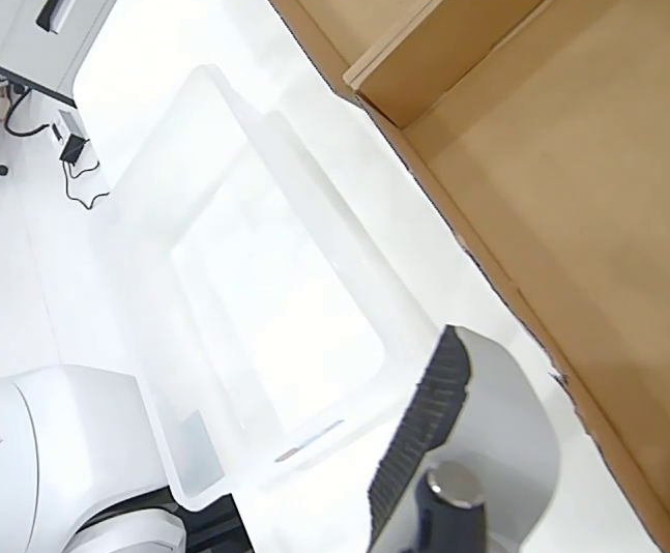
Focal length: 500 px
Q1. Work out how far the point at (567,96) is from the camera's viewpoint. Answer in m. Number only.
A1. 0.349

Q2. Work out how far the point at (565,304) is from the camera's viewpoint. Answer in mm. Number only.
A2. 323

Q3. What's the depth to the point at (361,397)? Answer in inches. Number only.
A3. 14.7

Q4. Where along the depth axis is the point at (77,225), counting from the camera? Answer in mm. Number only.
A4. 1939

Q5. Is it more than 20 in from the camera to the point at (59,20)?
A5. yep

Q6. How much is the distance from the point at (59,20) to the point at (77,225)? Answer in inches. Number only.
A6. 47.0

